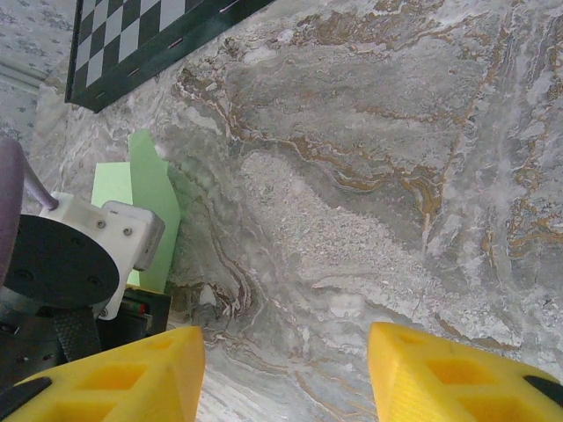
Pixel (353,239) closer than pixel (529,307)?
no
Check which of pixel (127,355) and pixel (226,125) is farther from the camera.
pixel (226,125)
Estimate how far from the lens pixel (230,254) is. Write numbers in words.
twenty-nine centimetres
